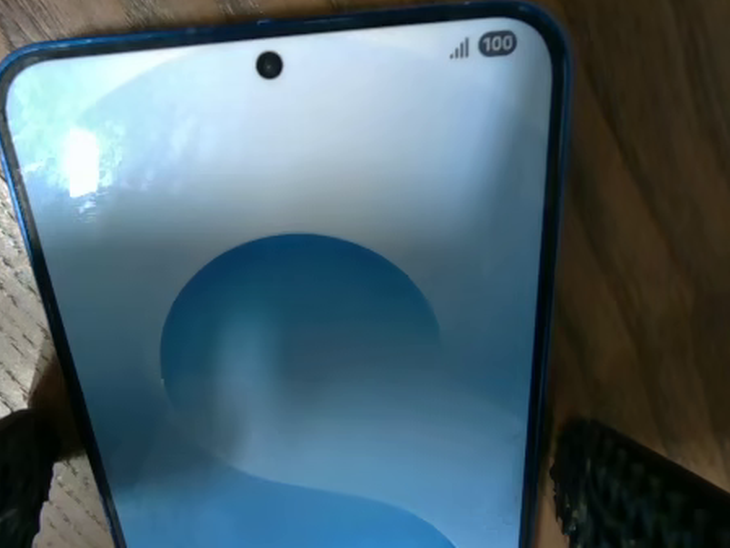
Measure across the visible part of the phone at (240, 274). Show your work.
True size ≈ 7.9 cm
Edge pixels: (36, 274), (551, 274)
Size in the image = 551 - 36 = 515 px
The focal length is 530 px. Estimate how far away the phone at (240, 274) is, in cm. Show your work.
Distance = focal length * true size / size in the image = 530 * 7.9 / 515 = 8.1 cm
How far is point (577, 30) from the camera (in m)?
0.07
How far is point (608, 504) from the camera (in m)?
0.08
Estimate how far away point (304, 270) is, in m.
0.08
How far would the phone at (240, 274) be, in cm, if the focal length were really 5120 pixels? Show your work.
Distance = focal length * true size / size in the image = 5120 * 7.9 / 515 = 78.5 cm
